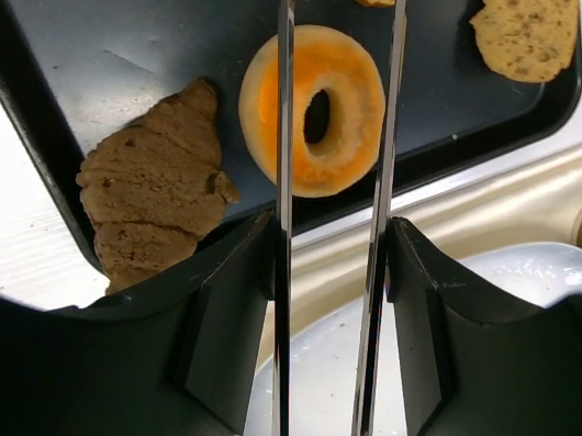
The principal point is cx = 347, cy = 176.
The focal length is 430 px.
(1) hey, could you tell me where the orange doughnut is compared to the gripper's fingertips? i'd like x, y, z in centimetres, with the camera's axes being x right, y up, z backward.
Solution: [-0.2, 7.7, -8.1]
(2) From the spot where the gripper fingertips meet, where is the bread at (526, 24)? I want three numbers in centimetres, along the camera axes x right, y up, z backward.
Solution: [12.0, 11.3, -12.2]
